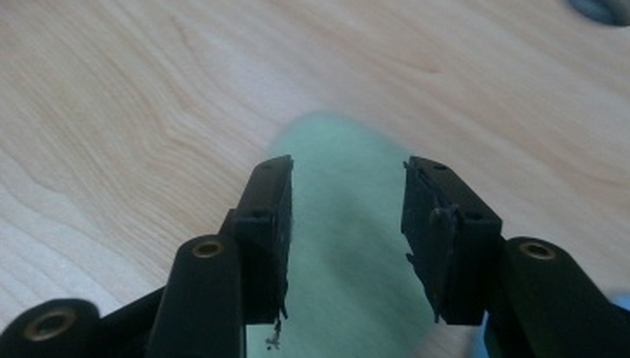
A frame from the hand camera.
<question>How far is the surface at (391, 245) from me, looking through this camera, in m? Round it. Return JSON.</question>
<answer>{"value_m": 0.15}</answer>
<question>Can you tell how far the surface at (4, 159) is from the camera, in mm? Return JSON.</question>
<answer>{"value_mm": 161}</answer>
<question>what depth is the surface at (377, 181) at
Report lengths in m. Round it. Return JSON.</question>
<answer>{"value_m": 0.16}</answer>
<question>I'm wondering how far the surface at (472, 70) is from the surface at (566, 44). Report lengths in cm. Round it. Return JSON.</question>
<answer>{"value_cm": 5}</answer>
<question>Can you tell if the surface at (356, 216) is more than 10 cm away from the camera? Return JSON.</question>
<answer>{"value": true}</answer>
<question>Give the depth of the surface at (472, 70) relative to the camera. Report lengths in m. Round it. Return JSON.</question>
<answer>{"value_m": 0.19}</answer>
